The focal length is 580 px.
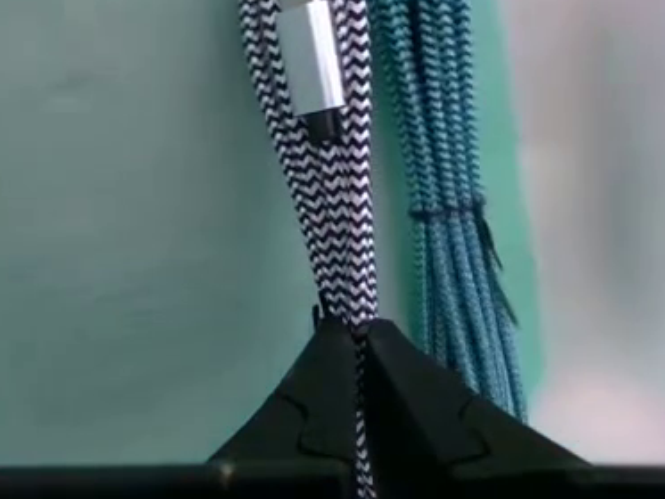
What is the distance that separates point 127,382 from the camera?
11.1 cm

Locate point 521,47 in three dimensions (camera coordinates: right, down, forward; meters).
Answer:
(0.055, -0.059, 0.171)

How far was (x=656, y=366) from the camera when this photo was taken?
0.857 ft

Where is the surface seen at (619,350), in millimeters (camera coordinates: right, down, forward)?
(114, 40, 237)

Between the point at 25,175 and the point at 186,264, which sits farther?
the point at 186,264

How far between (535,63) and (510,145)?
0.087ft

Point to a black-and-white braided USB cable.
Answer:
[325,180]

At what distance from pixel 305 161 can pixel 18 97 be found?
0.162 feet

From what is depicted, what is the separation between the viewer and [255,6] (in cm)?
10.1

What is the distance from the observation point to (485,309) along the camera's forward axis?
0.520 ft

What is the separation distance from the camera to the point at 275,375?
13.3cm

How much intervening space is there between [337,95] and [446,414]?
0.054 m

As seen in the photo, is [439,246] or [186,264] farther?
[439,246]

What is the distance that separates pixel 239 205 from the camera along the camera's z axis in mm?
121

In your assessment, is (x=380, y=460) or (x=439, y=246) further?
(x=439, y=246)

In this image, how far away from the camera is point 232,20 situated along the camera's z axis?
0.114 metres

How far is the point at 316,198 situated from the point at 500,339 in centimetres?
8.8

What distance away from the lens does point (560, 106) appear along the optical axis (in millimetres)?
188
